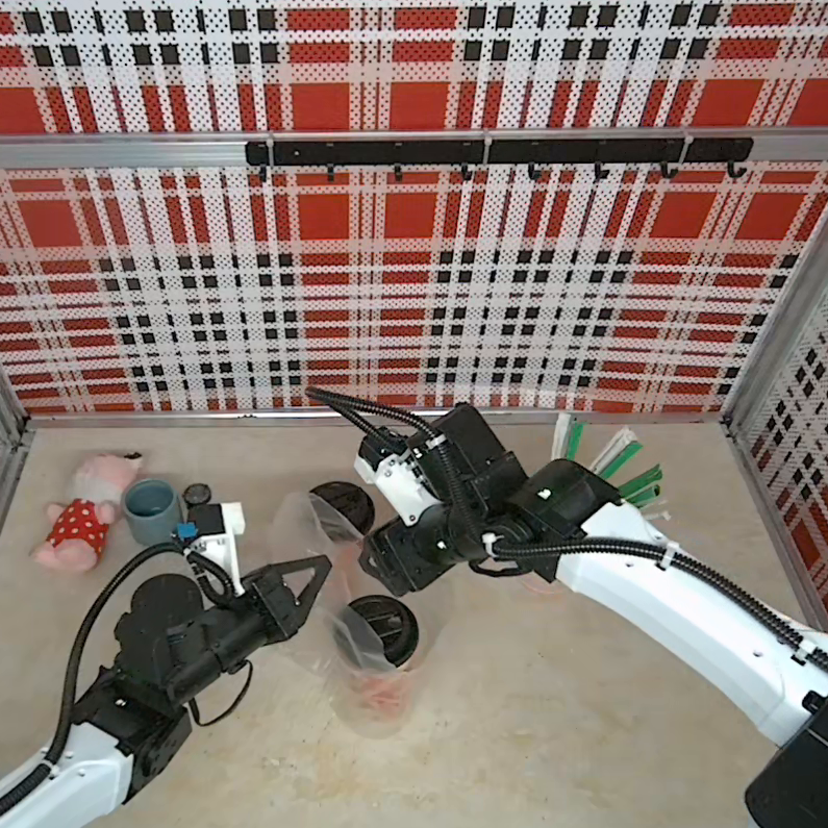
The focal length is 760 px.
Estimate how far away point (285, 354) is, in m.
1.21
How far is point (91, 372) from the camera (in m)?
1.22
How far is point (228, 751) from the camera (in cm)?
89.2
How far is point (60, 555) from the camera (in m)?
1.00
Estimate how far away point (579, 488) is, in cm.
56.3
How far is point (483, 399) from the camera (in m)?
1.28
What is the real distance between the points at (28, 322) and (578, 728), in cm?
94.5
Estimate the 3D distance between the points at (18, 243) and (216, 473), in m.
0.42
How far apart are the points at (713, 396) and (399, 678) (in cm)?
79.5
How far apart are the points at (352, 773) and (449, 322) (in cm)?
66.7
